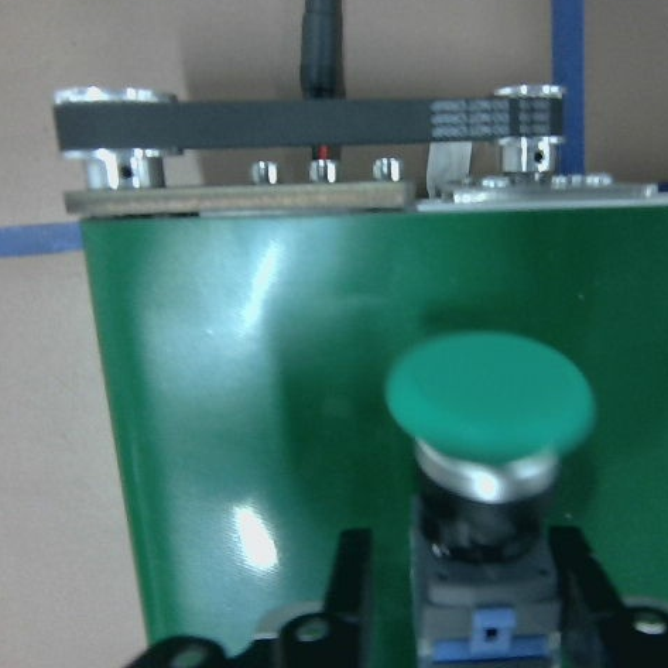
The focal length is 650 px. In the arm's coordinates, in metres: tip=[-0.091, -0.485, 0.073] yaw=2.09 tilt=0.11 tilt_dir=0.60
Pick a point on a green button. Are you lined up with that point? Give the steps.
Green button: at (483, 396)
Where the gripper would land: (455, 542)
Gap right in the picture ≈ 0.003 m
Gap up in the picture ≈ 0.052 m
Picture right, in the arm's axes = (cos(yaw), sin(yaw)) = (cos(2.09), sin(2.09)) = (-0.496, 0.868)
Picture up, in the arm's axes = (-sin(yaw), cos(yaw)) = (-0.868, -0.496)
Move = gap right * picture right + gap up * picture up = 0.003 * (-0.496, 0.868) + 0.052 * (-0.868, -0.496) = (-0.047, -0.023) m
Target = tip + move = (-0.091, -0.485) + (-0.047, -0.023) = (-0.138, -0.508) m
Distance to move = sqrt((-0.047)^2 + (-0.023)^2) = 0.052 m
Lined up (within 0.02 m)? 0.052 >= 0.02, so no
